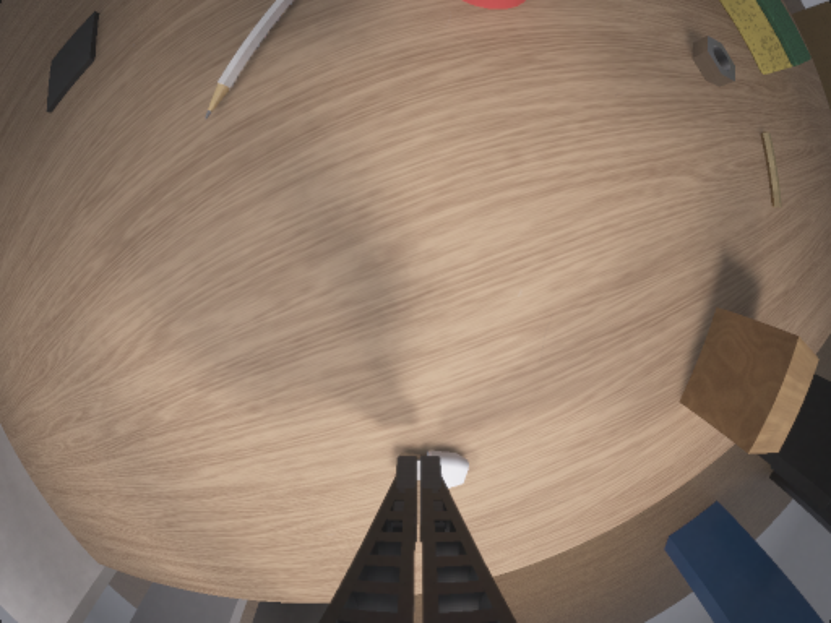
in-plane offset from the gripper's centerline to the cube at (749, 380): 16 centimetres to the right / 3 centimetres up.
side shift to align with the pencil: 7 centimetres to the left.
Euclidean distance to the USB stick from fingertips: 2 centimetres.
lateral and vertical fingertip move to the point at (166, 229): 11 centimetres to the left / 9 centimetres up.
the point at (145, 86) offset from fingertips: 13 centimetres to the left / 17 centimetres up / 2 centimetres forward.
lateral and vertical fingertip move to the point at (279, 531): 8 centimetres to the left / 8 centimetres down.
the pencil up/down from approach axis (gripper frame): 16 centimetres up.
